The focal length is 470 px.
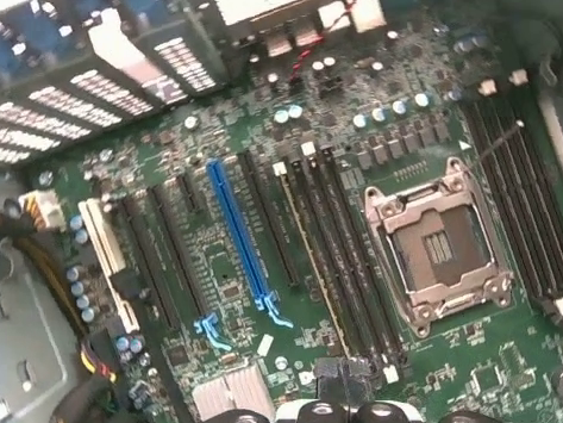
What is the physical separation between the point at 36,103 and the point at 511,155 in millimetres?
270

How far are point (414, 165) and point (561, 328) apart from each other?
0.14m

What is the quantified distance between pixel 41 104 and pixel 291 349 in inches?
7.82

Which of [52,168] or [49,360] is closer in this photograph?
[49,360]

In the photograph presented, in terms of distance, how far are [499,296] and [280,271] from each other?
0.466ft

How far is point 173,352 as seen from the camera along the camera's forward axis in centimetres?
30.6

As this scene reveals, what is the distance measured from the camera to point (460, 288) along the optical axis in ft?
0.95

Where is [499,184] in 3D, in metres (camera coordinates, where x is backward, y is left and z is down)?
(-0.289, -0.138, -0.017)

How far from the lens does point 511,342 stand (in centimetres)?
29.5

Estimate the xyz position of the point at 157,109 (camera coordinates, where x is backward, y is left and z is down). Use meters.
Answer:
(-0.296, 0.076, -0.063)

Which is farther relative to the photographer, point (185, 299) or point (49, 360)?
point (185, 299)

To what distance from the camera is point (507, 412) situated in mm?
295

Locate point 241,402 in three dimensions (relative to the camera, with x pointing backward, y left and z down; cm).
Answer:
(-29.6, 2.5, 12.0)

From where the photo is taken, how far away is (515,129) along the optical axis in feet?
0.95

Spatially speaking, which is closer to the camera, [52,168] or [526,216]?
[526,216]

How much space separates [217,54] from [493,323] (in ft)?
0.78

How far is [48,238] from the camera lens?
0.30 meters

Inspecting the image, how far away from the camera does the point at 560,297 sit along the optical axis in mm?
281

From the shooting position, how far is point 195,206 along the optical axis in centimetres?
29.6

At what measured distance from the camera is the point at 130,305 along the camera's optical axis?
0.947 ft

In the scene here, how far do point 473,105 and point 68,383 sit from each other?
0.30 m
